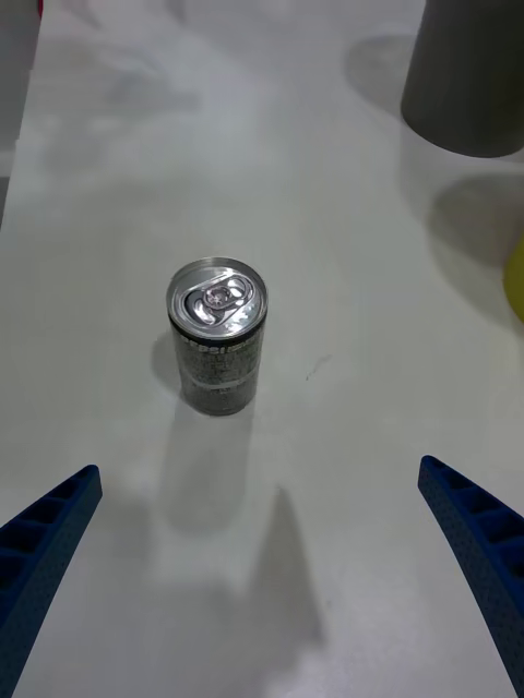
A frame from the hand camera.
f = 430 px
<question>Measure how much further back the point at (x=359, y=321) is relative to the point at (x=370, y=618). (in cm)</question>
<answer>by 10.6 centimeters</answer>
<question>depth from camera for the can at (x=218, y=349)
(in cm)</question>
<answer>It's about 21.1 centimeters away.</answer>
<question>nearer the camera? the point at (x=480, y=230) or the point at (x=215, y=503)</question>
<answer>Pretty sure it's the point at (x=215, y=503).</answer>
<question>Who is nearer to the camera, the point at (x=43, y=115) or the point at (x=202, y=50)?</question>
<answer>Should be the point at (x=43, y=115).</answer>
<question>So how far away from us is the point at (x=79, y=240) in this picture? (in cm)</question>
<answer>The point at (x=79, y=240) sits about 35.9 centimeters away.</answer>
